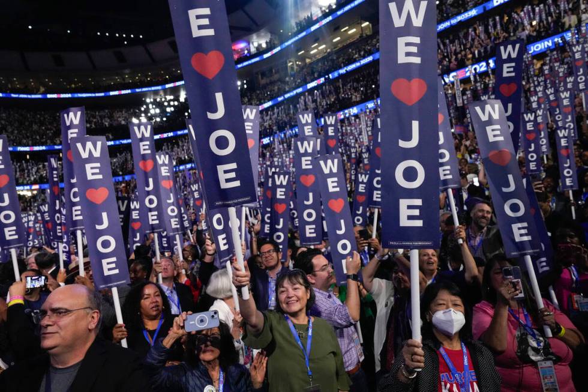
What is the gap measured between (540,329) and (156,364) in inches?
104

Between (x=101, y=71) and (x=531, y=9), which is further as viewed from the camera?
(x=101, y=71)

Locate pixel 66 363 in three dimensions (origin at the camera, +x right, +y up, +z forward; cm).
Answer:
(-114, -84, 227)

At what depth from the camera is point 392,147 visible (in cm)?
277

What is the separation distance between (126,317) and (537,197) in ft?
19.7

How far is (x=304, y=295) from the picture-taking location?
10.5 ft

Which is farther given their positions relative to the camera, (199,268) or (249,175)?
(199,268)

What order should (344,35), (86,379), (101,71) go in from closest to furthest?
1. (86,379)
2. (344,35)
3. (101,71)

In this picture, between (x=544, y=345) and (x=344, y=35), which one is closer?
(x=544, y=345)

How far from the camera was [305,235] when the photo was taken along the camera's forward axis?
6.28m

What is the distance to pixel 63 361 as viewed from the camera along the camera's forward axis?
89.2 inches

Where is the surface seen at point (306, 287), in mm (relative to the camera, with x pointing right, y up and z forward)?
(93, -665, 3264)

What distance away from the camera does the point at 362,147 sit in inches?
746

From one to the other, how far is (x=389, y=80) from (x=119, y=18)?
50.7m

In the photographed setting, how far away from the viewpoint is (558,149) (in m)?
8.64

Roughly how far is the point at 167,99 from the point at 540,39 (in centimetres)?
3605

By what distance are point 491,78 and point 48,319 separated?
19151 millimetres

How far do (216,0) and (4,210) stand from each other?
470 cm

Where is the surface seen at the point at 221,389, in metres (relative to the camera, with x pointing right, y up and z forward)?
(-0.48, -1.26, 2.94)

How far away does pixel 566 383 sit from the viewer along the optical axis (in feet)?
10.1

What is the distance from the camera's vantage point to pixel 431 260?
4000 millimetres

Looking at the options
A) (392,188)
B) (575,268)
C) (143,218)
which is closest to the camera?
(392,188)

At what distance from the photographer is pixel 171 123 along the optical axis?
1740 inches
